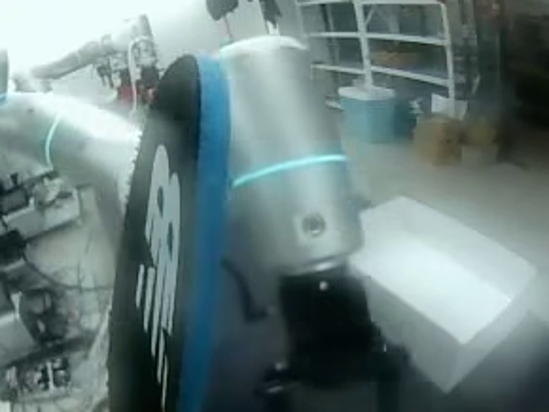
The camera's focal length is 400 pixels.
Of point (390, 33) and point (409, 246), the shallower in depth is point (409, 246).
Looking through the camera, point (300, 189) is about 0.296 m away.
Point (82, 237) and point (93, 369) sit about 1.483 m from each other.
